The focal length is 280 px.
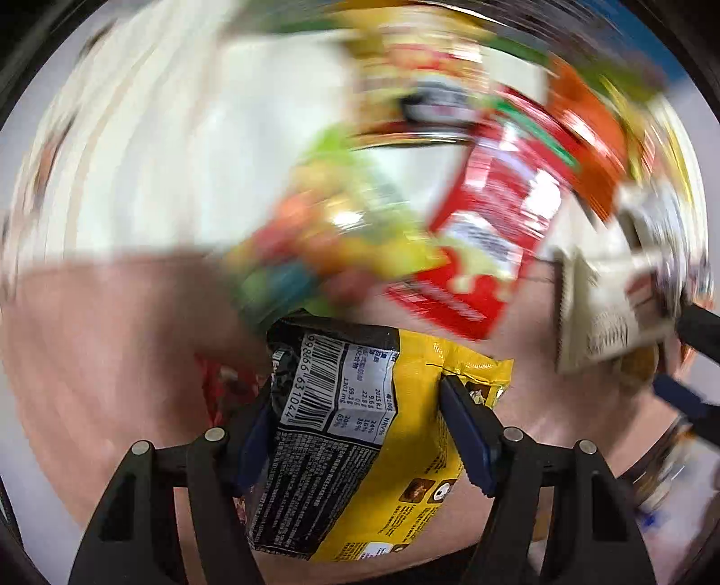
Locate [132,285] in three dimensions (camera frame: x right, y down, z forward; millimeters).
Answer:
(-177, -16, 158)

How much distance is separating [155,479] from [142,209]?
20.3 centimetres

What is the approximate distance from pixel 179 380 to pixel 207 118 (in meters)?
0.21

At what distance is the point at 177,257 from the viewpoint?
0.532 ft

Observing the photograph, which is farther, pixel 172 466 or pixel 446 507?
pixel 446 507

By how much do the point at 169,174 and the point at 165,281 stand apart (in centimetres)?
8.5

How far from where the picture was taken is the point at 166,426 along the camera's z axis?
16.2cm

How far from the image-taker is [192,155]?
0.16 m

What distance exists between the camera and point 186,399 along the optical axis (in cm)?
16.4

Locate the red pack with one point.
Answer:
[486,234]

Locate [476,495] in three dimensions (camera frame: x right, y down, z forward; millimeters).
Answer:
(94, 157, 175)

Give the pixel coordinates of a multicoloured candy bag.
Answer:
(333,238)

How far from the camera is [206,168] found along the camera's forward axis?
16.3 cm

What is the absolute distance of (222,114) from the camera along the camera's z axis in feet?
0.53

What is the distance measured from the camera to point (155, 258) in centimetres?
16.0

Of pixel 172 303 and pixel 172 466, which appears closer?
pixel 172 466

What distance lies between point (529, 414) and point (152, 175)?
35.3 cm

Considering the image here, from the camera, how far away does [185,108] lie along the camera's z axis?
15.5 centimetres
